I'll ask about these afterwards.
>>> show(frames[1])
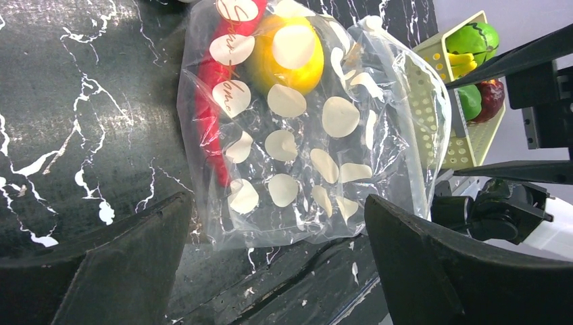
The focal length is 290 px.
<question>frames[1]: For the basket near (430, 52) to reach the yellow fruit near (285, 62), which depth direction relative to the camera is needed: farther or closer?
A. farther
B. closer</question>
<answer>B</answer>
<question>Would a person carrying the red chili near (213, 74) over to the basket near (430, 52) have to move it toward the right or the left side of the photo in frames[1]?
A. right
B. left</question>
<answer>A</answer>
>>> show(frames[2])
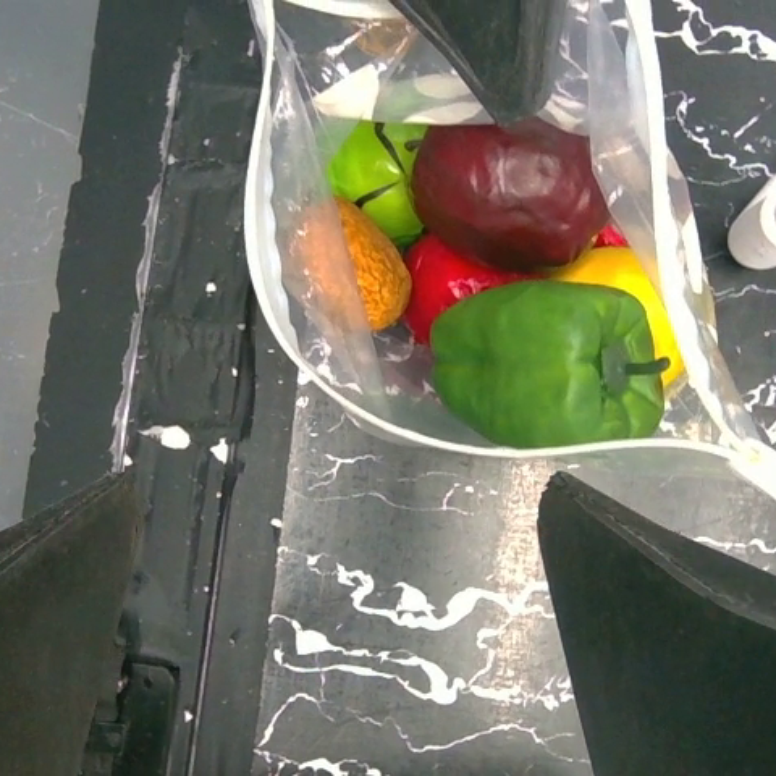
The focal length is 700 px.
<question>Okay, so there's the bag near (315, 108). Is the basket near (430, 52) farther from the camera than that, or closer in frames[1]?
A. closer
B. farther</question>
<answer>B</answer>
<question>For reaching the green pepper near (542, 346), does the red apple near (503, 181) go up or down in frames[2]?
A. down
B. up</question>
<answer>A</answer>
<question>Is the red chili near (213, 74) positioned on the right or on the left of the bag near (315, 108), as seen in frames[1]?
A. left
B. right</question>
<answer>A</answer>
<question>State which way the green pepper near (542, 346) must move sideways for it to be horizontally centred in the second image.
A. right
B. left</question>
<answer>B</answer>
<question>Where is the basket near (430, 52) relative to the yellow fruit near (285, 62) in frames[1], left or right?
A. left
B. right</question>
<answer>B</answer>
